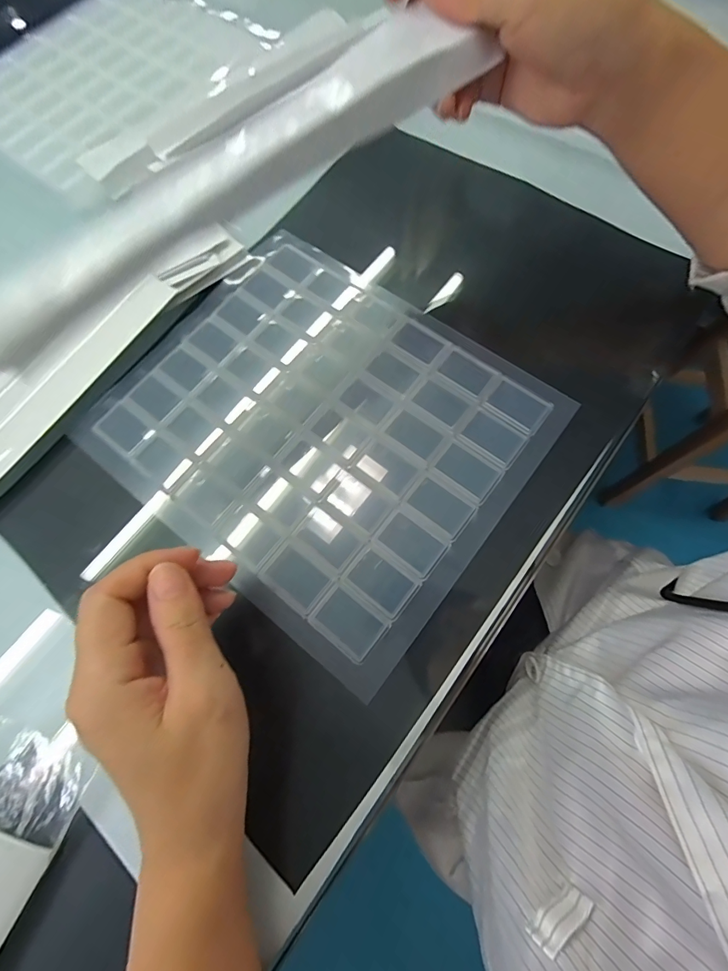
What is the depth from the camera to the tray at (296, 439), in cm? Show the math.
Opposite edges: (140, 377), (464, 572)
Actual size across the view ≈ 26.9 cm
Size in the image = √((464 − 140)² + (572 − 377)²) = 378 px
Focal length ≈ 410 px
Depth = focal length × actual size / size in the image = 410 × 26.9 / 378 = 29.2 cm
